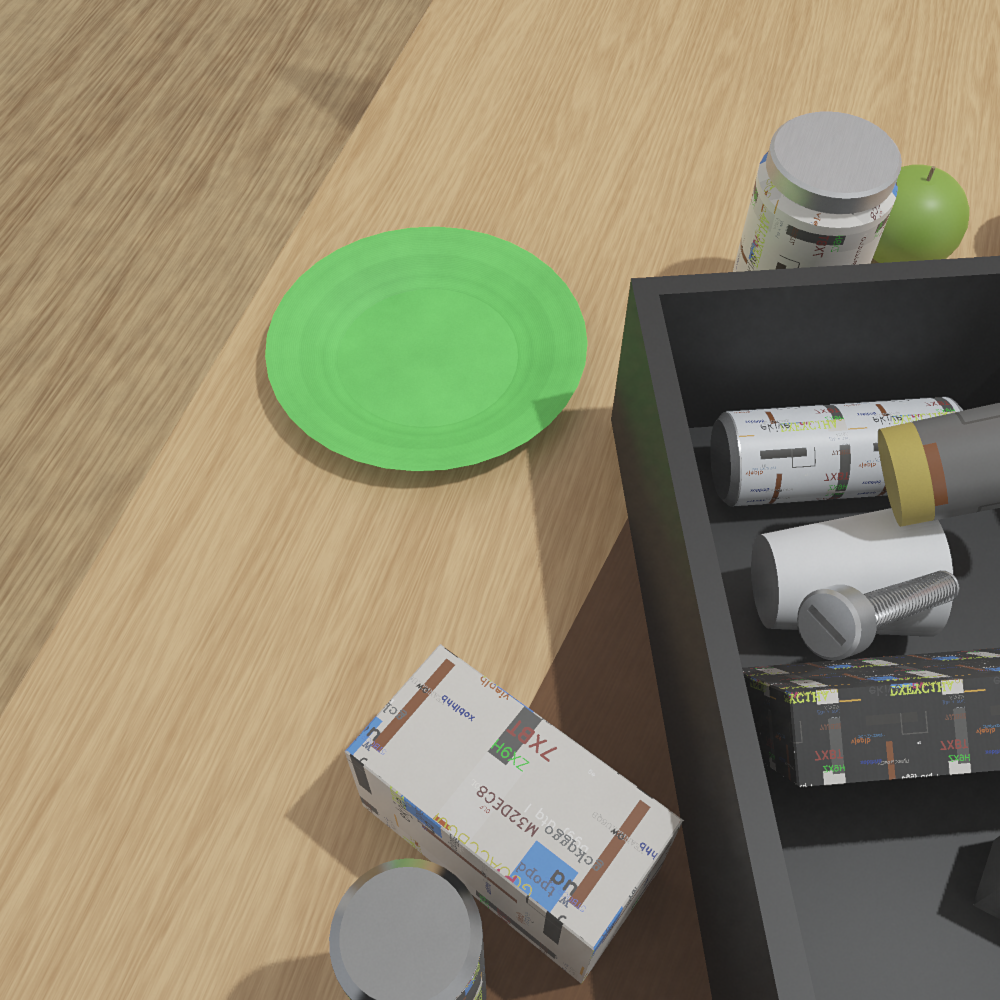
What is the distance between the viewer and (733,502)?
1.966 ft

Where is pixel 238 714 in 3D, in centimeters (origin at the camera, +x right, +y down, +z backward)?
(-13.4, 11.0, -55.8)

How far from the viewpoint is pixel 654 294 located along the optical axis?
554 millimetres

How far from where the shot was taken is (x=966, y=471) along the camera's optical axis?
1.645 feet

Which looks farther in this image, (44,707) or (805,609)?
(44,707)

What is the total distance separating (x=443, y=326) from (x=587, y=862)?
0.372 m

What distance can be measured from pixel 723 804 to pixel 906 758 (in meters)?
0.080

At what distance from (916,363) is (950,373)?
0.026 m

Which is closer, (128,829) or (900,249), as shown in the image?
(128,829)

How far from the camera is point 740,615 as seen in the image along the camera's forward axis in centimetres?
58.5

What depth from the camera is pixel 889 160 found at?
59.6cm

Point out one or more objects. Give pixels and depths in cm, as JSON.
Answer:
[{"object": "box", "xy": [512, 809], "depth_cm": 45.3}, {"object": "bolt", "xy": [857, 615], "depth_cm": 44.5}]

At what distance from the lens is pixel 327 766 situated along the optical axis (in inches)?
21.37

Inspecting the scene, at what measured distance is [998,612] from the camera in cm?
58.6

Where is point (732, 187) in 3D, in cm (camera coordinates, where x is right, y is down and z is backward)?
(16.6, -22.3, -77.5)

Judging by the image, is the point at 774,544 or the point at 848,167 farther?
the point at 848,167

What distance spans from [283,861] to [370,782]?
78mm

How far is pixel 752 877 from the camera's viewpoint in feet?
1.305
